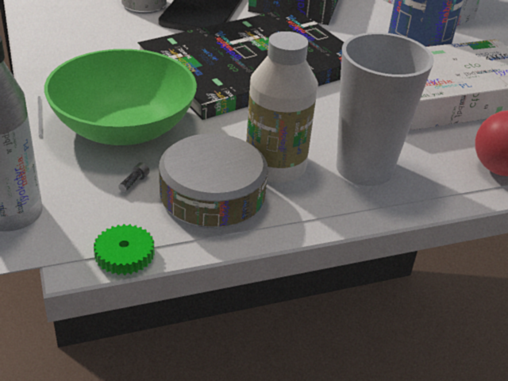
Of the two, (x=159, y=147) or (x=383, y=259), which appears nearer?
(x=159, y=147)

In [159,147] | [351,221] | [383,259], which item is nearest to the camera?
[351,221]

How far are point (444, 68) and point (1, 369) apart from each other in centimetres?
117.4

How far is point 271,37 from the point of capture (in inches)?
21.48

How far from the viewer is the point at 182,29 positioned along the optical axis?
31.47 inches

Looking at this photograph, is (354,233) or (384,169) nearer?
(354,233)

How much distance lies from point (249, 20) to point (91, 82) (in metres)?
0.216

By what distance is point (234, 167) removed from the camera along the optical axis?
1.806 ft

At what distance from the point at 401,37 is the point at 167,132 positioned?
220 millimetres

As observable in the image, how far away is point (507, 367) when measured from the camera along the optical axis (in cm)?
157.9

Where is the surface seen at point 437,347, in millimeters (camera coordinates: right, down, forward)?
(416, 355, 1611)

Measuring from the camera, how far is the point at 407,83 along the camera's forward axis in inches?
20.84

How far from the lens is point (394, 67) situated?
0.587 metres

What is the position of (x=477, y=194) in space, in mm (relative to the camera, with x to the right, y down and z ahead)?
(189, 4, 603)

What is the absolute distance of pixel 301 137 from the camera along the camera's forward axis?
57.5 centimetres

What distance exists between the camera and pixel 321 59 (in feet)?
2.411

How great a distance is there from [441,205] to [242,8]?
39.4 centimetres

